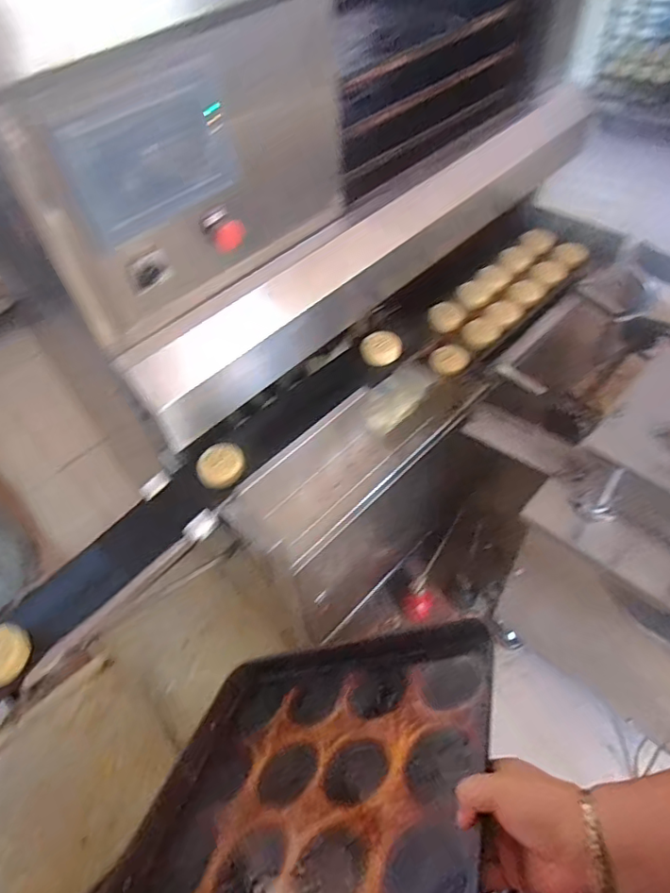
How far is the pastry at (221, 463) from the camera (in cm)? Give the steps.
Endpoints: (196, 465), (246, 465)
Physical span: about 8.4 cm
Span in pixels = 246 - 196 = 50 px
Focal length: about 540 px
Distance from the camera = focal length * physical span / span in pixels = 540 * 8.4 / 50 = 90.7 cm
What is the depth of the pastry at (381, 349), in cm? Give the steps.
Endpoints: (359, 349), (403, 349)
Physical span: about 8.7 cm
Span in pixels = 403 - 359 = 44 px
Distance from the camera = focal length * physical span / span in pixels = 540 * 8.7 / 44 = 106.8 cm
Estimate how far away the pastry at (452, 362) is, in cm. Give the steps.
Endpoints: (428, 360), (471, 360)
Physical span: about 9.0 cm
Span in pixels = 471 - 428 = 43 px
Distance from the camera = focal length * physical span / span in pixels = 540 * 9.0 / 43 = 113.0 cm
